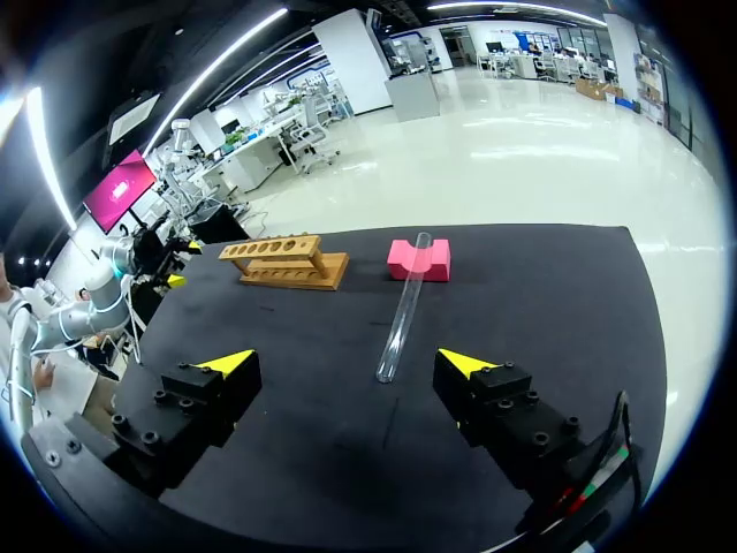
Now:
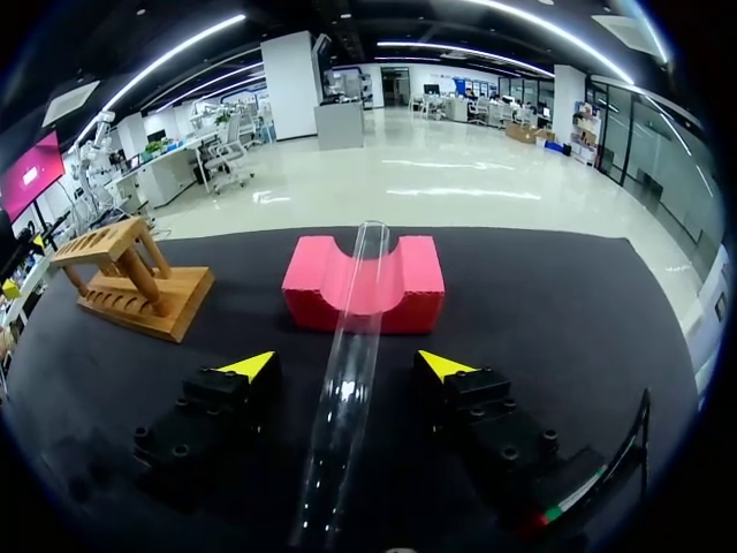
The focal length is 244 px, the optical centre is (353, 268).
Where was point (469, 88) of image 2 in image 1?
[531, 41]
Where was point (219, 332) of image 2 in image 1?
[357, 283]
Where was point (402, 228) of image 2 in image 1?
[443, 228]
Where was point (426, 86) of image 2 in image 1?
[489, 45]
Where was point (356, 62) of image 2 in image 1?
[413, 27]
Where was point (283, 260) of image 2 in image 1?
[385, 247]
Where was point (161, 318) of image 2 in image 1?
[324, 279]
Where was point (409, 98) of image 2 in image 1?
[475, 57]
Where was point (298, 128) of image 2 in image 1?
[373, 101]
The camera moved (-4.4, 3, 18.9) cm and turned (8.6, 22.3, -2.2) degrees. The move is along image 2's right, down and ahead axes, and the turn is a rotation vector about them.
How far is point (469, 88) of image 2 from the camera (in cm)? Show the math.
Same point in image 1: (531, 41)
Lens distortion: too large to triangulate
Estimated depth ~ 443.4 cm
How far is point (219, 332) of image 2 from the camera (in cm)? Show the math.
Same point in image 1: (357, 283)
Lens distortion: too large to triangulate
Estimated depth ~ 14.1 cm
